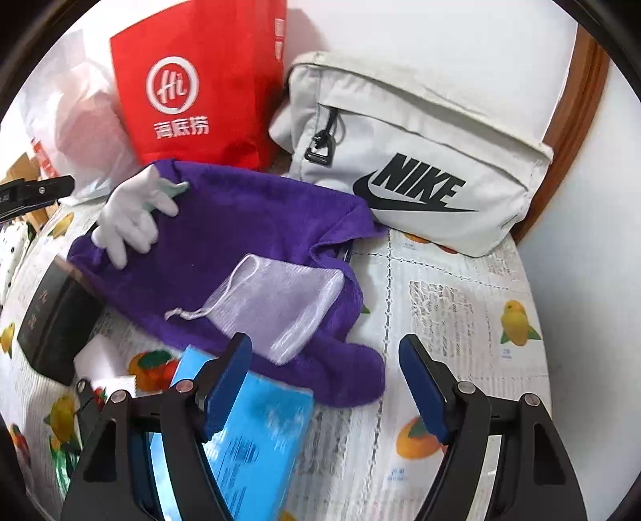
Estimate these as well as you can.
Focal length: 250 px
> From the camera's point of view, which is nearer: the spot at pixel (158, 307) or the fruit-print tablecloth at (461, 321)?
the spot at pixel (158, 307)
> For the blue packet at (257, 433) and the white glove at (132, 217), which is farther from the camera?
the white glove
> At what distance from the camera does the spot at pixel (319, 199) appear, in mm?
271 millimetres
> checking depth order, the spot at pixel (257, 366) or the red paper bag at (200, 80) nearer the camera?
the spot at pixel (257, 366)
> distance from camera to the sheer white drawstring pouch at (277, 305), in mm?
193 millimetres
